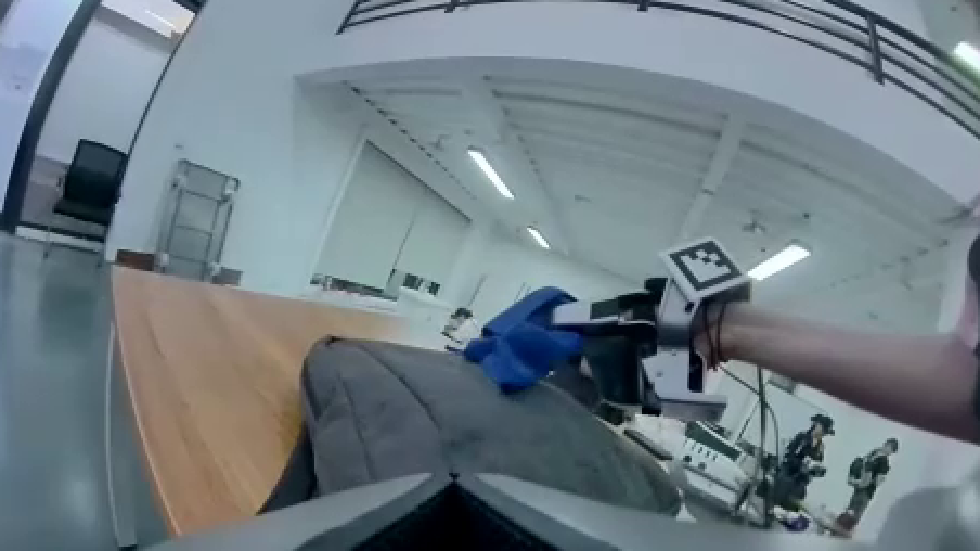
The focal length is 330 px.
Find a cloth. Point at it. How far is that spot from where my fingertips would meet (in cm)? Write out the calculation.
Where the fingertips would meet: pixel (472, 460), depth ≈ 11.0 cm
Cloth: pixel (519, 348), depth ≈ 33.2 cm
Ahead = object depth - fingertip depth = 33.2 - 11.0 = 22.2 cm
Right of the fingertips ≈ 6.3 cm
Down from the fingertips ≈ -1.4 cm
Total distance = √(ahead² + right² + down²) = √(22.2² + 6.3² + (-1.4)²) = 23.1 cm
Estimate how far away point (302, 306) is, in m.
0.824
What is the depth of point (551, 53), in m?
1.610
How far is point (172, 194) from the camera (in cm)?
241.0
